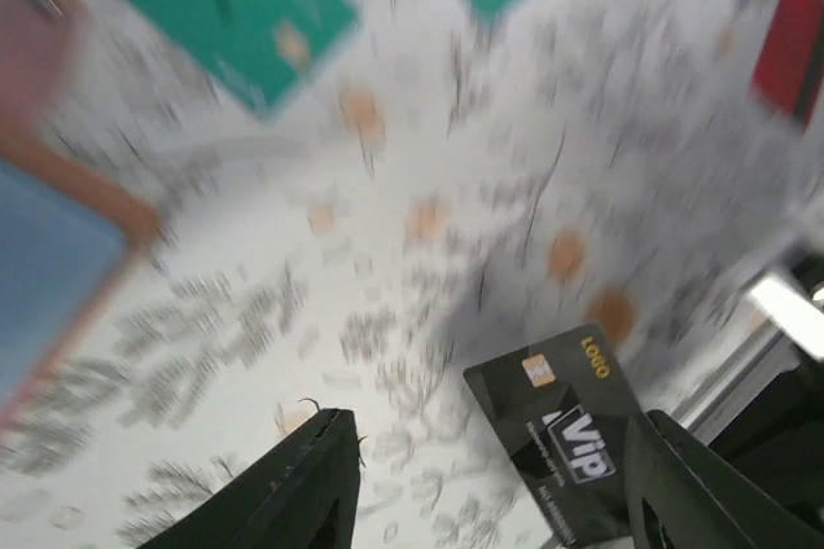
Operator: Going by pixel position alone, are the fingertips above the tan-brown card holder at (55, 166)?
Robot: no
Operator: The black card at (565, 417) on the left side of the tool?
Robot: no
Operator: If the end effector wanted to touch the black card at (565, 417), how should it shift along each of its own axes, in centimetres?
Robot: right: 2.6, down: 6.9, forward: 8.0
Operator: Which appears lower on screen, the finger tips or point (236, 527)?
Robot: point (236, 527)
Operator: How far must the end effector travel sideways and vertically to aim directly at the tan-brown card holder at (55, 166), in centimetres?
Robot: left: 12.8, up: 2.2
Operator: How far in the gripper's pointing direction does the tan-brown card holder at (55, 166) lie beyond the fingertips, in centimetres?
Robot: 8.2
